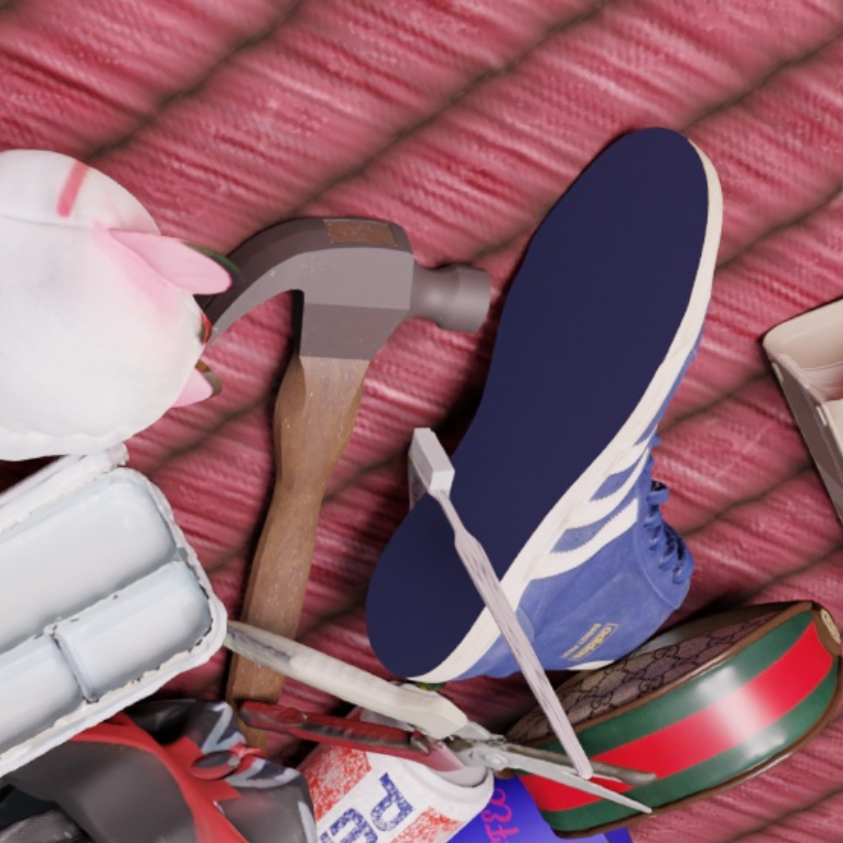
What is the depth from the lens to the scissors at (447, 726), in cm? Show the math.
Opposite edges: (225, 641), (649, 783)
True span parallel to the image plane ≈ 19.2 cm
Span in pixels = √((649 - 225)² + (783 - 641)²) = 447 px
Focal length ≈ 1400 px
Distance from the camera = focal length · true span / span in pixels = 1400 · 19.2 / 447 = 60.1 cm
